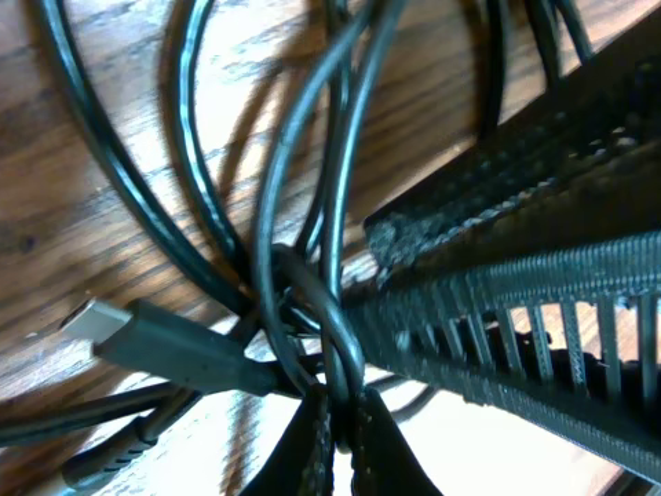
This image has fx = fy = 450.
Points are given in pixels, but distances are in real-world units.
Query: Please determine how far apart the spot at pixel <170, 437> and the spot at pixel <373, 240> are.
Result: Roughly 7.0 cm
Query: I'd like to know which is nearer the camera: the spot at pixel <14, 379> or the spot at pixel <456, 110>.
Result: The spot at pixel <14, 379>
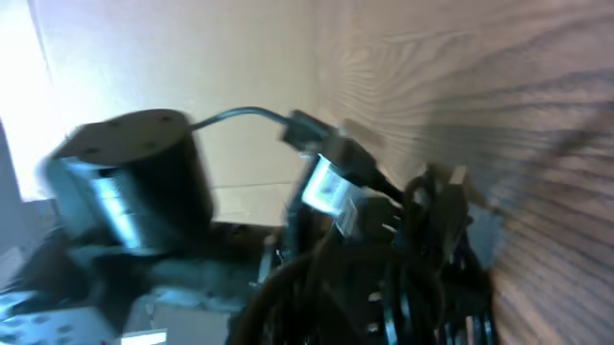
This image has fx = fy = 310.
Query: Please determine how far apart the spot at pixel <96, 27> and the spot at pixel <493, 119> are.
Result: Roughly 92.8 cm
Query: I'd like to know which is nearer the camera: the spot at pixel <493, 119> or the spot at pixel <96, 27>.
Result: The spot at pixel <493, 119>
